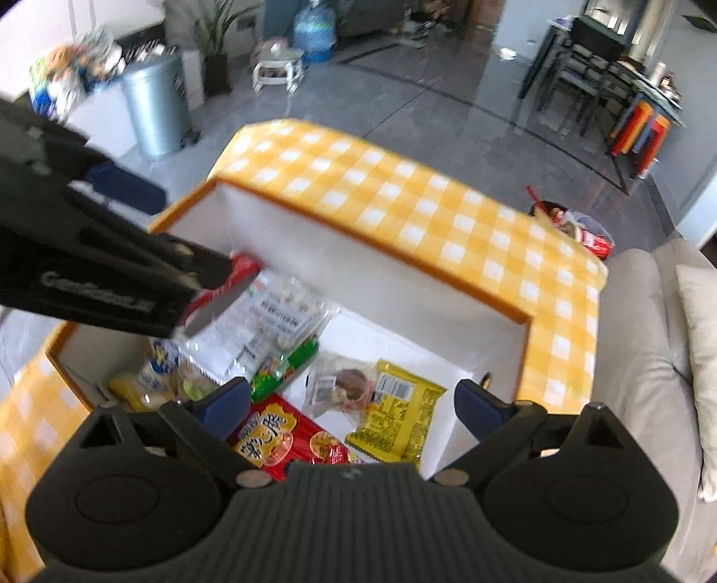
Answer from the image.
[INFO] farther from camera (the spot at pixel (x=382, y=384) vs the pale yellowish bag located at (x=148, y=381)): The spot at pixel (x=382, y=384)
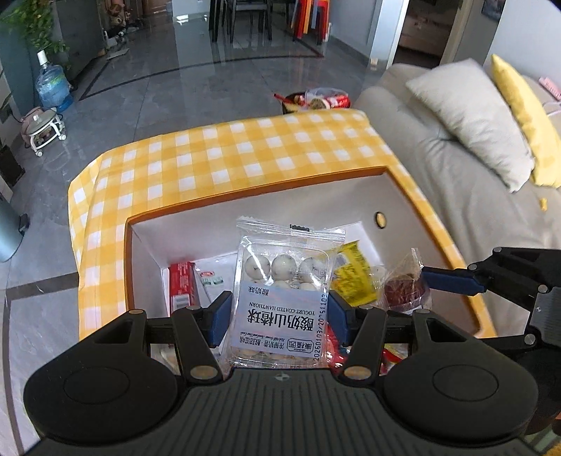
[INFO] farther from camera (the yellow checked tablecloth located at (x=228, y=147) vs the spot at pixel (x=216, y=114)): The spot at pixel (x=216, y=114)
